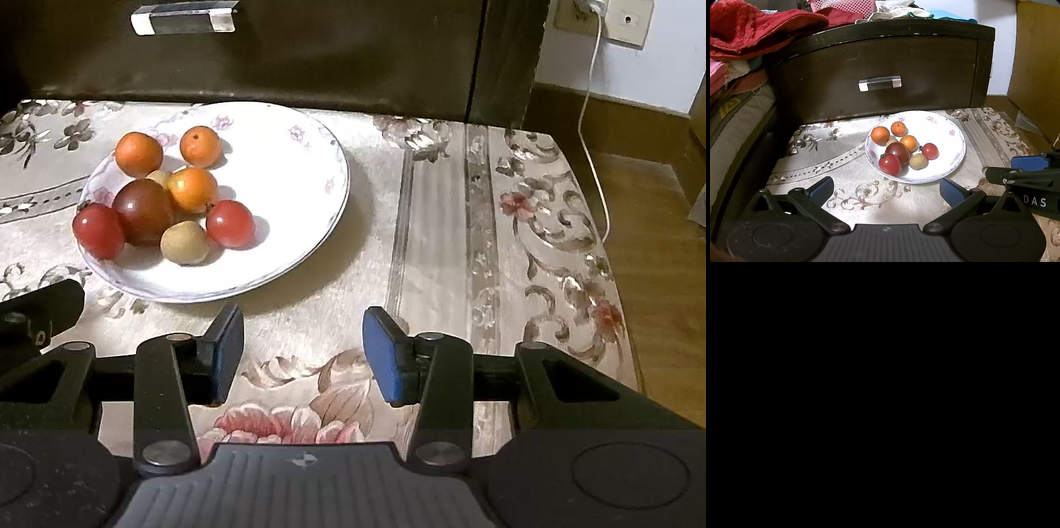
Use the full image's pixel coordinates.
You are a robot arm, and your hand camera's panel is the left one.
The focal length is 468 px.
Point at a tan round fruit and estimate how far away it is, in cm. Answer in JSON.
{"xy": [184, 242], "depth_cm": 26.2}
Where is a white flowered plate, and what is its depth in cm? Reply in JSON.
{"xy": [303, 150], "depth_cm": 32.1}
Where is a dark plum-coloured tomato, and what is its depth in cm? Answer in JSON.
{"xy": [144, 204], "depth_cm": 26.6}
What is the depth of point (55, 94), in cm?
43.1
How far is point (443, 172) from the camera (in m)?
0.32
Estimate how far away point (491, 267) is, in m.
0.26
